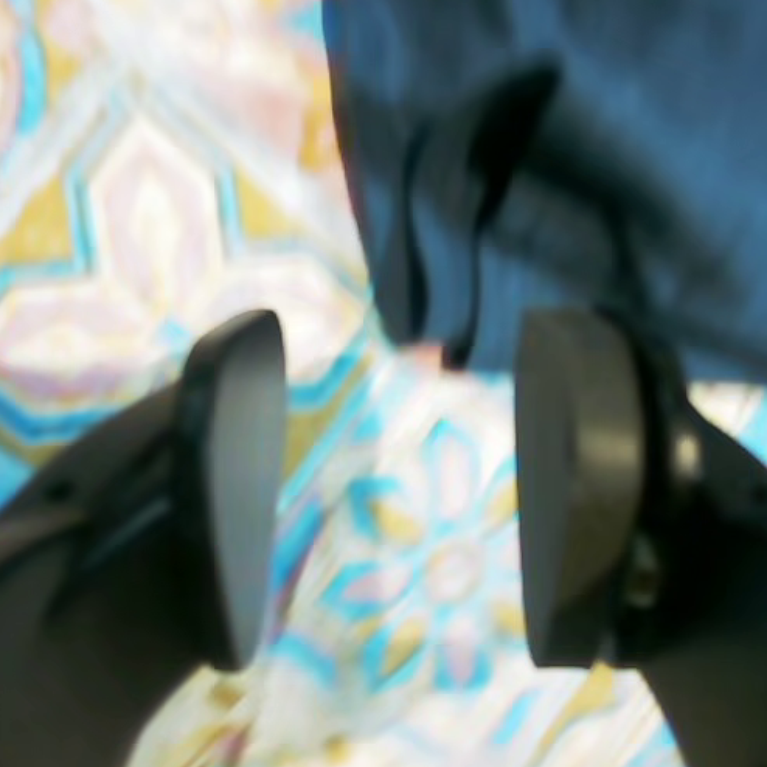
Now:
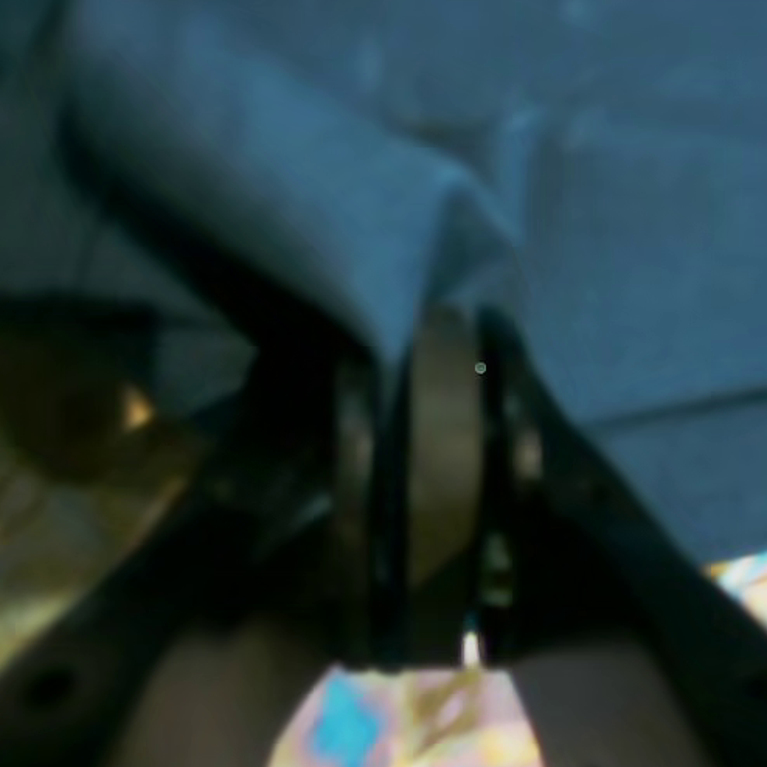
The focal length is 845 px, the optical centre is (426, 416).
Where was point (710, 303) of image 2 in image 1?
hidden
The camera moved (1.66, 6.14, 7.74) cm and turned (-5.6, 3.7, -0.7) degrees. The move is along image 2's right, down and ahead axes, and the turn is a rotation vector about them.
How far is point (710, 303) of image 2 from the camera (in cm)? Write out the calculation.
In image 1: hidden, so can't triangulate
Depth by eye ≈ 16.0 cm
